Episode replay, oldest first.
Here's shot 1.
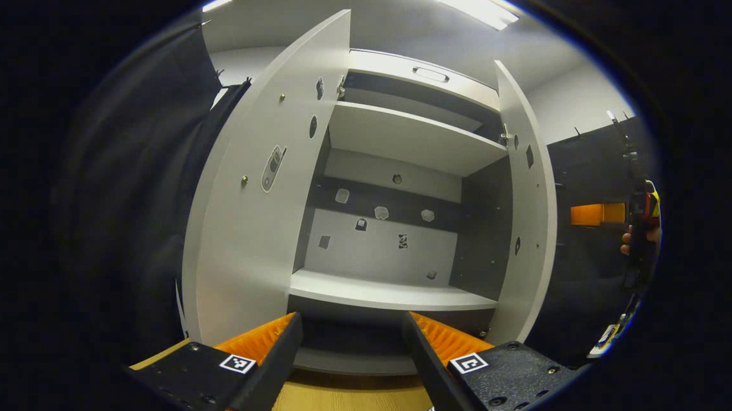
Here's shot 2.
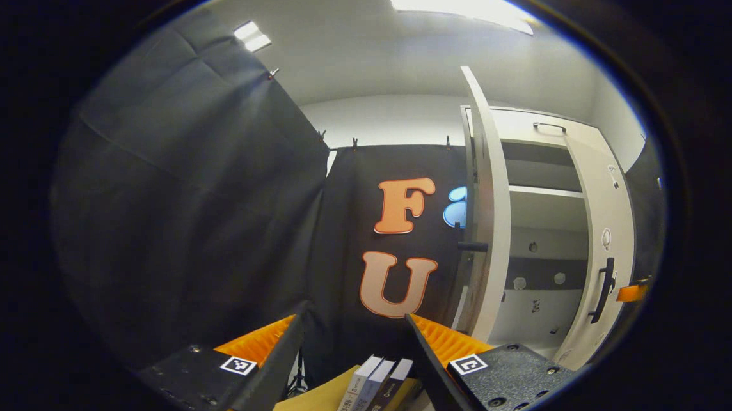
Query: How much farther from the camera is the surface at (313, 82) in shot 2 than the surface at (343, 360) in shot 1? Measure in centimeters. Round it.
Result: 230 cm
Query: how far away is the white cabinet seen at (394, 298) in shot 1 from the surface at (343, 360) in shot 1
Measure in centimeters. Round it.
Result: 23 cm
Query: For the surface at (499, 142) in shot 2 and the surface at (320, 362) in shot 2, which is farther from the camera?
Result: the surface at (320, 362) in shot 2
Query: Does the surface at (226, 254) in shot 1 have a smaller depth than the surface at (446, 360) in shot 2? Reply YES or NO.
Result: NO
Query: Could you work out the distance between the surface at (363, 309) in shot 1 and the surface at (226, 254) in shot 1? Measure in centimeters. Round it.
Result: 56 cm
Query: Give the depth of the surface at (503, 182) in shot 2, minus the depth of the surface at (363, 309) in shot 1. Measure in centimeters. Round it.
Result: -41 cm
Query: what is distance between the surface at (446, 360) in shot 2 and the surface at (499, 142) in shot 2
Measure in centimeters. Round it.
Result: 21 cm
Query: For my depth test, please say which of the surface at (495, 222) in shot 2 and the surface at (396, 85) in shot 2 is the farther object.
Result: the surface at (396, 85) in shot 2
